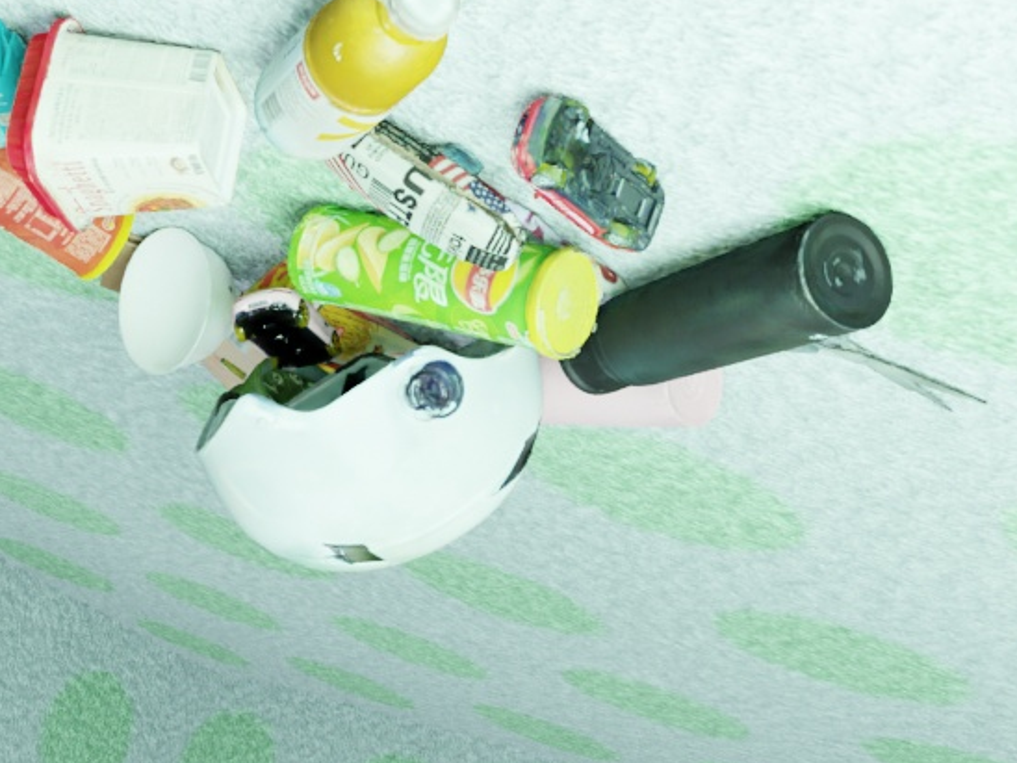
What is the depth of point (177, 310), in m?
1.349
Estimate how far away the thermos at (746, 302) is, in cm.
105.3
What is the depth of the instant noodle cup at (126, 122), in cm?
108.2
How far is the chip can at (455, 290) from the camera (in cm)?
113.6
